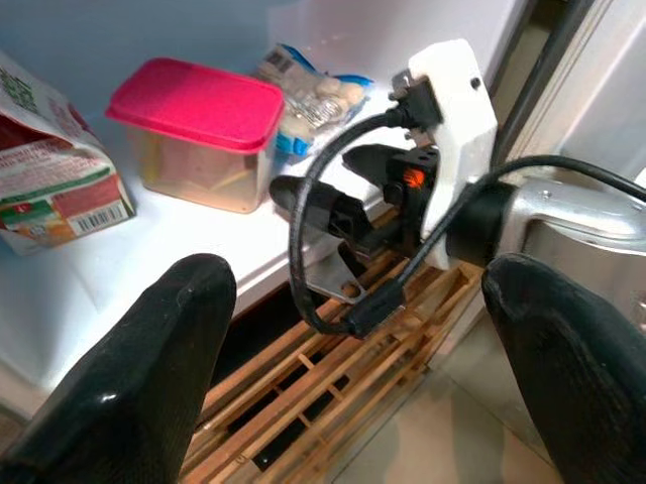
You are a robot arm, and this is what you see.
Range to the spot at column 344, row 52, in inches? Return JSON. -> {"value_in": 17.2}
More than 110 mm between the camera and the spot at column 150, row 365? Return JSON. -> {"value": false}
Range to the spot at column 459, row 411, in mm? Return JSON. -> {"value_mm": 892}
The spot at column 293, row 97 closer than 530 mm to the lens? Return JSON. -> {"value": true}
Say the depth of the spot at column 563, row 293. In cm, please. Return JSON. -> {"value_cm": 7.3}
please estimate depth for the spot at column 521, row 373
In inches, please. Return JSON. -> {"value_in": 3.2}
